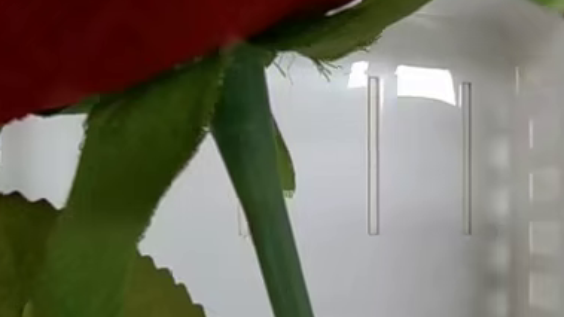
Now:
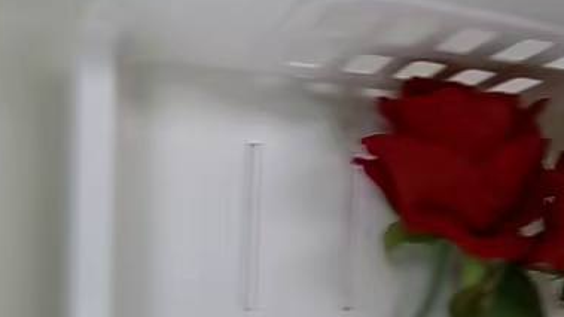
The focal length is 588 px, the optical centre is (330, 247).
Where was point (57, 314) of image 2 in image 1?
out of view
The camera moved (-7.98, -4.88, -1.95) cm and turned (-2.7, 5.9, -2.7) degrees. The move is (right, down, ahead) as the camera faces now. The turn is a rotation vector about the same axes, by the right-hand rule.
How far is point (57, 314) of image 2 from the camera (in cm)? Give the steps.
Same point in image 1: out of view, so can't triangulate
Estimated depth ≈ 24.8 cm
